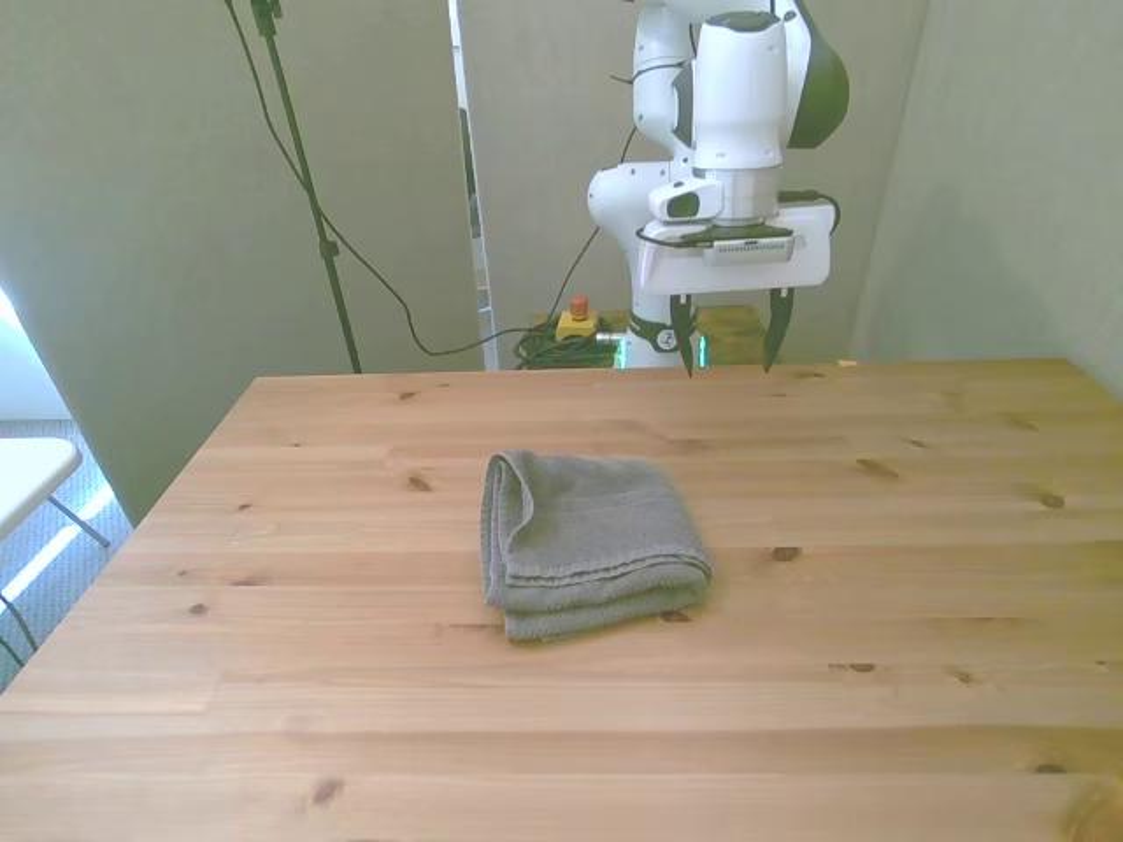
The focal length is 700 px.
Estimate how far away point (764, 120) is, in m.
0.631
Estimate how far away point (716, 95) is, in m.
0.629
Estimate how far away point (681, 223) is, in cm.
68.8
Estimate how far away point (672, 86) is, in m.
0.704
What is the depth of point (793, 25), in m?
0.744
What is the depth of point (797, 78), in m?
0.693
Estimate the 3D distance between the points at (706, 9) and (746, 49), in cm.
26.7
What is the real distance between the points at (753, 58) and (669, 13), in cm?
30.4
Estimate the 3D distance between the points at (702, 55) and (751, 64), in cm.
4.9
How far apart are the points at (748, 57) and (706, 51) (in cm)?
4.1
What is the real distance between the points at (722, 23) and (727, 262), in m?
0.214
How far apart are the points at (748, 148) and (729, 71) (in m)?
0.068
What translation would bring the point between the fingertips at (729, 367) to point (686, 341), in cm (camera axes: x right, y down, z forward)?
-5.2, -2.7, -2.6
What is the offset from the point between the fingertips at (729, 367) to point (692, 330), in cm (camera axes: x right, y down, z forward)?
-4.7, -3.7, -3.2
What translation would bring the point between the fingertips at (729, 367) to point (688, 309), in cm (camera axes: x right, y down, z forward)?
-5.3, -5.8, -4.2
